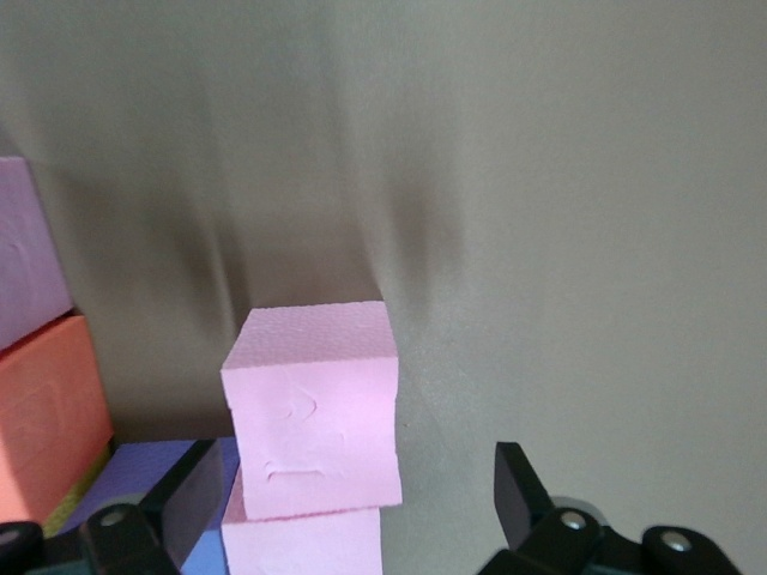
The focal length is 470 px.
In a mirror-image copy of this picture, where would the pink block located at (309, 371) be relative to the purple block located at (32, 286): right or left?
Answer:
left
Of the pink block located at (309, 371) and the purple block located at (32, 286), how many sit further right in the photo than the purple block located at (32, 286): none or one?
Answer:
one
